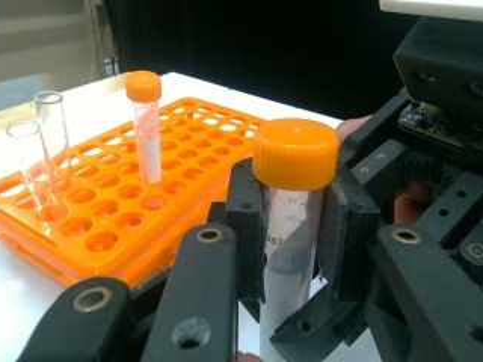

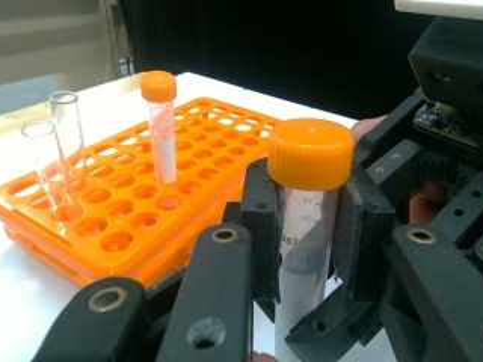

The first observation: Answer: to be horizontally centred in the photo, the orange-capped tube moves right.
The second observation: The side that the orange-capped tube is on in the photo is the left.
